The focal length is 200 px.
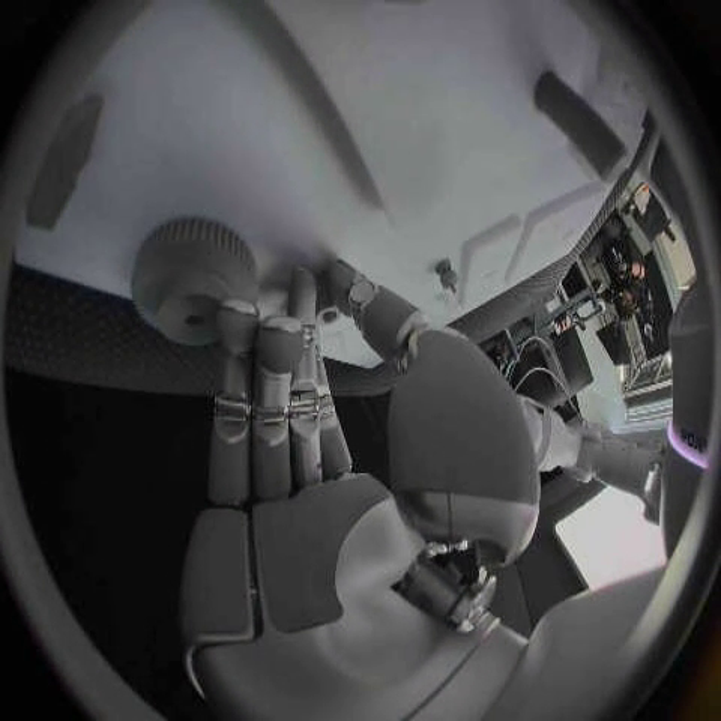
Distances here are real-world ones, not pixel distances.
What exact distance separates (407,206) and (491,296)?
236 millimetres

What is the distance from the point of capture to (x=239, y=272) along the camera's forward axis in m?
0.069

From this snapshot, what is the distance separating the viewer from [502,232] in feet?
0.380

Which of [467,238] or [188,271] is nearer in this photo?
[188,271]

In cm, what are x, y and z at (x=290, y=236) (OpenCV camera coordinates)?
(-2.9, -4.5, 8.4)

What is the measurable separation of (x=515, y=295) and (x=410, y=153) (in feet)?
1.192

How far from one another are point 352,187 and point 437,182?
0.038 meters

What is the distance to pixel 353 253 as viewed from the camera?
107 mm

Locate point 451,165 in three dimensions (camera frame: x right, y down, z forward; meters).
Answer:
(0.041, -0.066, 0.065)

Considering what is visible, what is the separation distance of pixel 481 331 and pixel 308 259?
0.489m

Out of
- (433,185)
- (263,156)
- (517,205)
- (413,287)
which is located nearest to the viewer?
(263,156)

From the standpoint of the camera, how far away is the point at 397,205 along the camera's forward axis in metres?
0.076

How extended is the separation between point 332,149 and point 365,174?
0.018 metres

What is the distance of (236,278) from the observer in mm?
68

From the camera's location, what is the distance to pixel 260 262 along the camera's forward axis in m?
0.089

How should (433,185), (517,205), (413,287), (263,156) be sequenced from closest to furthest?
(263,156) < (433,185) < (517,205) < (413,287)

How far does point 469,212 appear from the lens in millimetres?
101

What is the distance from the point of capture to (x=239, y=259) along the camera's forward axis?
68 mm

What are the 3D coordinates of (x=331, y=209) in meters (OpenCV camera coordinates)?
(-0.010, -0.053, 0.079)

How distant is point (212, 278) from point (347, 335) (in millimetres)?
144

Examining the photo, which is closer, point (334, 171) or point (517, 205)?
point (334, 171)

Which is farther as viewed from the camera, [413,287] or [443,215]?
[413,287]

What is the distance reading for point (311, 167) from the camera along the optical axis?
6.1 centimetres
